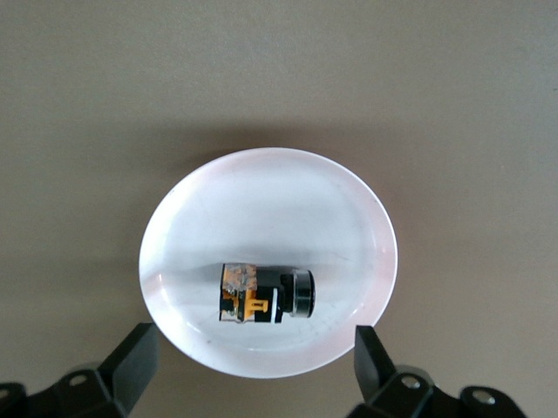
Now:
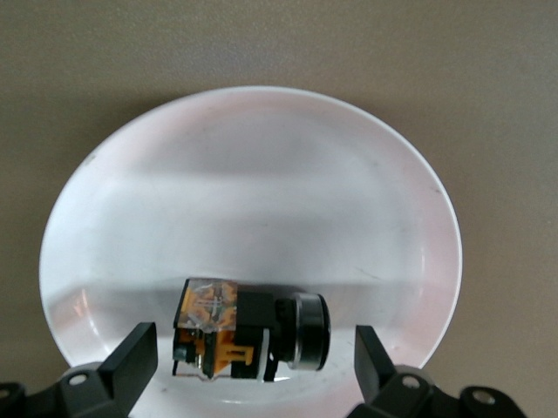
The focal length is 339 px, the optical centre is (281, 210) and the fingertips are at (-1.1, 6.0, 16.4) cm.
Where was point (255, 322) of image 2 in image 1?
[268, 285]
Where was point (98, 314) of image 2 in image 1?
[168, 288]
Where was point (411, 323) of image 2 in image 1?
[369, 288]
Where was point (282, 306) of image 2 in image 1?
[285, 277]
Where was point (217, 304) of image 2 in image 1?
[244, 276]
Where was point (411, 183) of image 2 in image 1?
[362, 198]
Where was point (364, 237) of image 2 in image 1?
[335, 232]
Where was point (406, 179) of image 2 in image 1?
[358, 196]
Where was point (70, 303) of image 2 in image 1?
[153, 280]
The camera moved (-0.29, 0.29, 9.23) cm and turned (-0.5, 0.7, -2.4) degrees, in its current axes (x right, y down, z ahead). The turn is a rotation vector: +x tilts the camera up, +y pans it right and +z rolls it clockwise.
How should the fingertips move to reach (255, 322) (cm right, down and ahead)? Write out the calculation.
Same point in image 1: (268, 285)
Lens distortion: small
Corrected for the turn = (268, 285) rotated by (0.5, -0.7, 2.4) degrees = (261, 281)
Shift in y = 281 − 322 = -41 px
Pixels from centre = 281 − 210 = 71 px
Depth = (focal length × move down − pixels from centre × move ahead) ÷ shift = (339 × 0.29 − 71 × 9.23) ÷ (-41) = (98.31 − 655.33) ÷ (-41) = -557.02 ÷ (-41) = 13.6 cm
Right of the camera = (x − centre x) × depth ÷ focal length = (255 − 281) × 13.6 ÷ 339 = -1.0 cm
Down from the camera = (y − centre y) × depth ÷ focal length = (322 − 210) × 13.6 ÷ 339 = 4.5 cm
From the fingertips = (right, down, depth) − fingertips = (-1.0, 4.5, 13.6) − (-1.1, 6.0, 16.4) = (0.1, -1.5, -2.8) cm
Is that point where the fingertips would close? maybe
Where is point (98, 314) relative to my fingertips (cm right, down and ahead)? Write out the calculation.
Same point in image 1: (168, 288)
Lens distortion: small
Corrected for the turn = (168, 288) rotated by (0.5, -0.7, 2.4) degrees = (160, 280)
Shift in x = 160 − 98 = 62 px
Pixels from centre = 160 − 281 = -121 px
Depth = (focal length × move right − pixels from centre × move ahead) ÷ shift = (339 × (-0.29) − (-121) × 9.23) ÷ 62 = (-98.31 − (-1116.83)) ÷ 62 = 1018.52 ÷ 62 = 16.4 cm
Right of the camera = (x − centre x) × depth ÷ focal length = (98 − 281) × 16.4 ÷ 339 = -8.9 cm
Down from the camera = (y − centre y) × depth ÷ focal length = (314 − 210) × 16.4 ÷ 339 = 5.0 cm
From the fingertips = (right, down, depth) − fingertips = (-8.9, 5.0, 16.4) − (-1.1, 6.0, 16.4) = (-7.8, -1.0, 0.0) cm
Is that point where the fingertips would close? no
